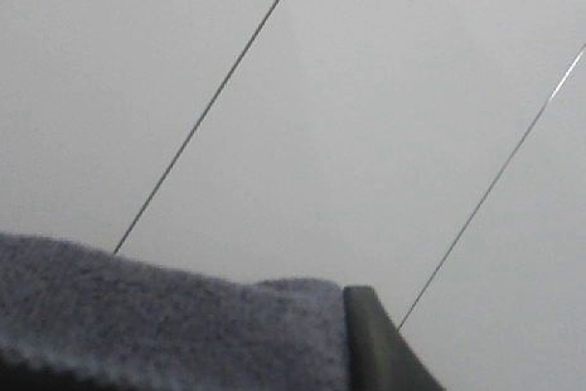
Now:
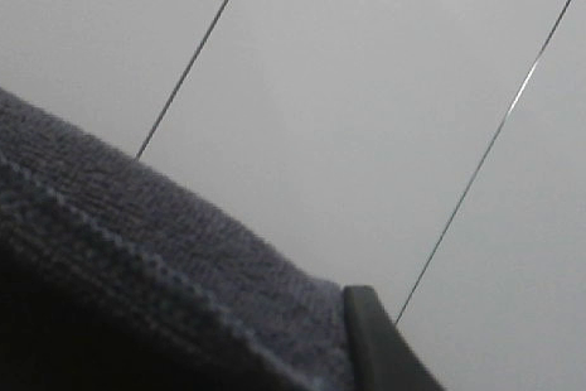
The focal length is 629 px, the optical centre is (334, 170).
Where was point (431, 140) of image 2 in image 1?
[448, 157]
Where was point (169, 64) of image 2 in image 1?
[214, 63]
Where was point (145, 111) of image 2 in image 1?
[189, 104]
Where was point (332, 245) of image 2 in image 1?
[347, 243]
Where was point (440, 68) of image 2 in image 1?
[464, 91]
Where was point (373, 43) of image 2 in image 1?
[404, 61]
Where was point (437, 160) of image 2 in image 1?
[452, 176]
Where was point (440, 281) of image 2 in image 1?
[443, 287]
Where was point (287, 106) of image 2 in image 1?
[319, 112]
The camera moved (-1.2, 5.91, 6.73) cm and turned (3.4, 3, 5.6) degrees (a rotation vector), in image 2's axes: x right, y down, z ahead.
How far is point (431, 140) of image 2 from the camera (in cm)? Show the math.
Same point in image 1: (448, 157)
Lens distortion: small
Corrected for the turn = (448, 157) rotated by (-3.4, -3, -5.6) degrees = (414, 185)
Parallax in y = 185 − 140 = 45 px
Pixels from centre = 185 − 170 = 15 px
Depth = (focal length × move down − pixels from centre × move ahead) / parallax = (629 × 5.91 − 15 × 6.73) / 45 = (3717.39 − 100.95) / 45 = 3616.44 / 45 = 80.4 cm
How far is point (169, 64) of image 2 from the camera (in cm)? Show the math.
Same point in image 1: (214, 63)
Lens distortion: small
Corrected for the turn = (214, 63) rotated by (-3.4, -3, -5.6) degrees = (172, 114)
Parallax in y = 114 − 64 = 50 px
Pixels from centre = 114 − 170 = -56 px
Depth = (focal length × move down − pixels from centre × move ahead) / parallax = (629 × 5.91 − (-56) × 6.73) / 50 = (3717.39 − (-376.88)) / 50 = 4094.27 / 50 = 81.9 cm
